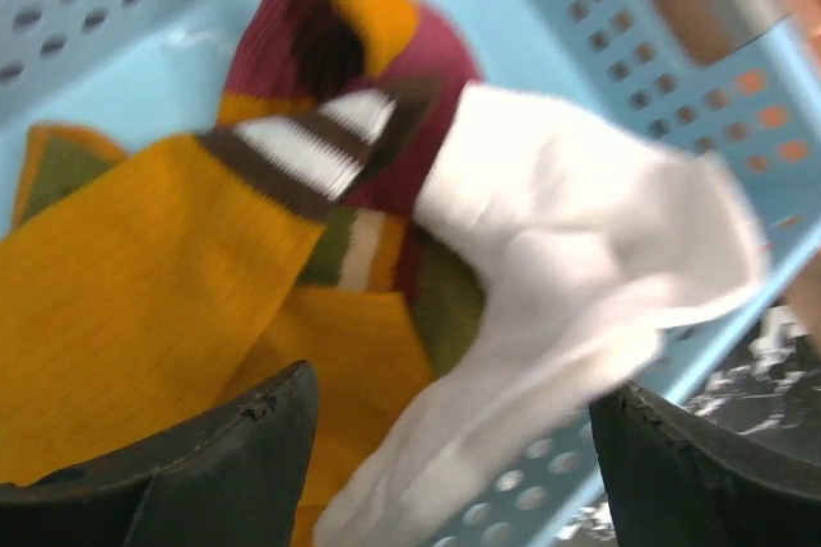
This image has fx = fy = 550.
- Keeping the blue basket at pixel column 111, row 64 where it is, which way must the sock at pixel column 599, row 226 be moved to reach it, right or left?
a: right
b: left
- b
- Suppose the gripper extends 50 mm forward. Do the fingertips end up short of the point level with the blue basket at pixel column 111, row 64?
a: No
b: Yes
- b
- In image coordinates, must the blue basket at pixel column 111, row 64 move up or down to reach the sock at pixel column 599, row 226?
a: down
b: up
- a
